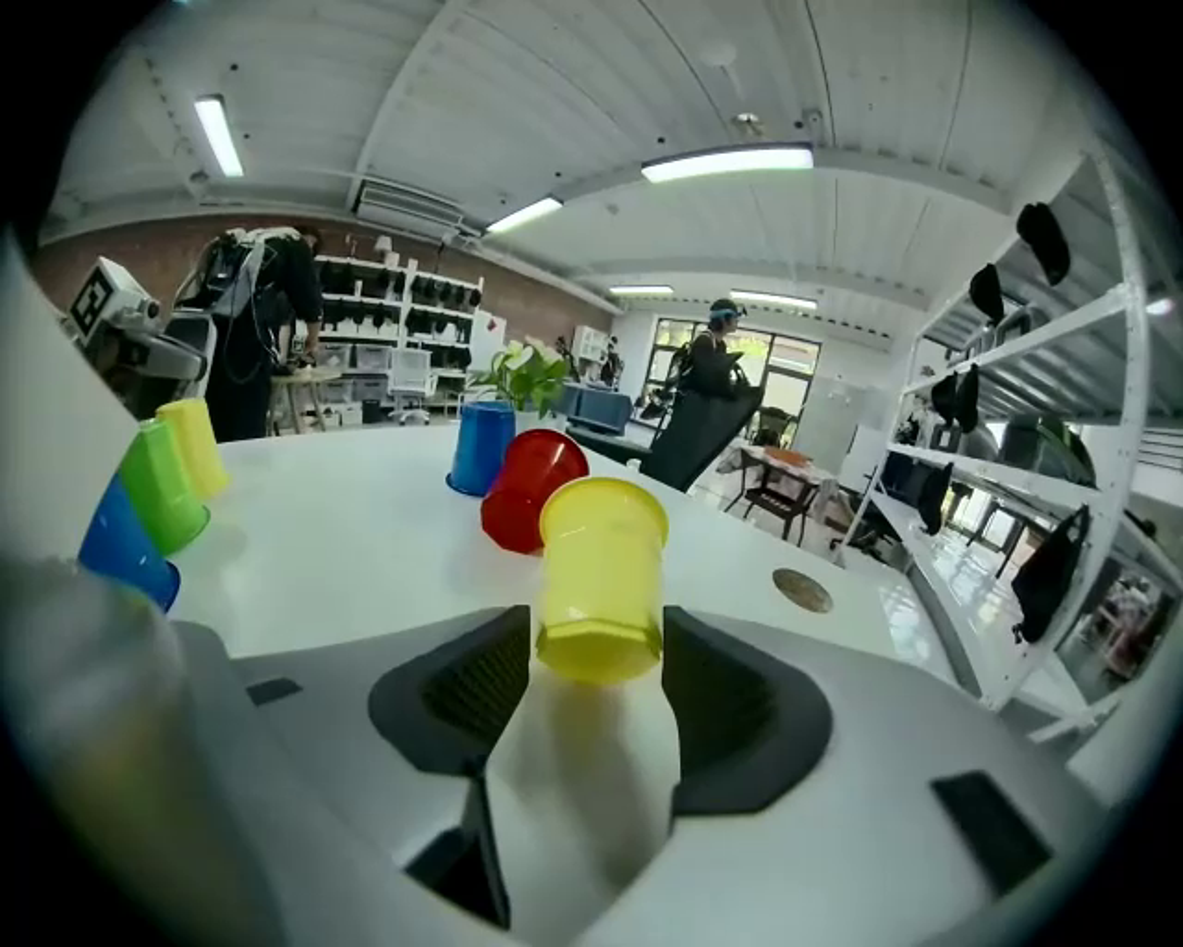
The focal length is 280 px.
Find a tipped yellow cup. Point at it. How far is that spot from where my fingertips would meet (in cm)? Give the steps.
Where the fingertips would meet: at (575, 604), depth ~ 10.7 cm
Tipped yellow cup: at (603, 553), depth ~ 11.1 cm
Forward = object depth - fingertip depth = 11.1 - 10.7 = 0.4 cm
Right of the fingertips ~ 1.2 cm
Down from the fingertips ~ -2.0 cm
Straight-line distance = sqrt(forward**2 + right**2 + down**2) = sqrt(0.4**2 + 1.2**2 + (-2.0)**2) = 2.4 cm
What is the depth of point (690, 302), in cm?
470.0
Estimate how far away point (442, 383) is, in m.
3.621
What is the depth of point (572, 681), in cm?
10.9
